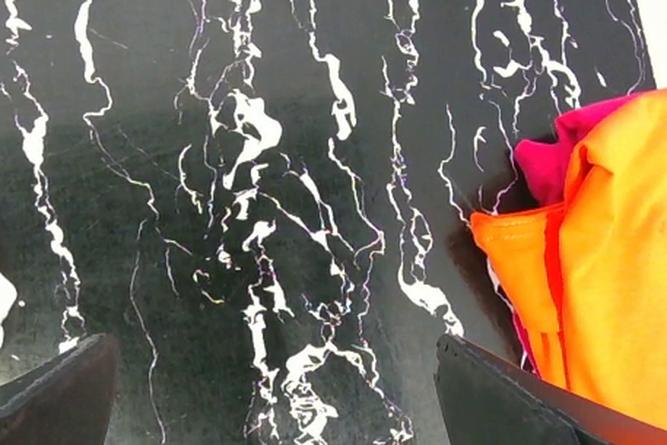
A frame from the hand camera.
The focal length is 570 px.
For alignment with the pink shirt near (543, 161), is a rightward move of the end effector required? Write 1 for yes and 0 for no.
1
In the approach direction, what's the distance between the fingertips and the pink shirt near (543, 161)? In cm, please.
18 centimeters
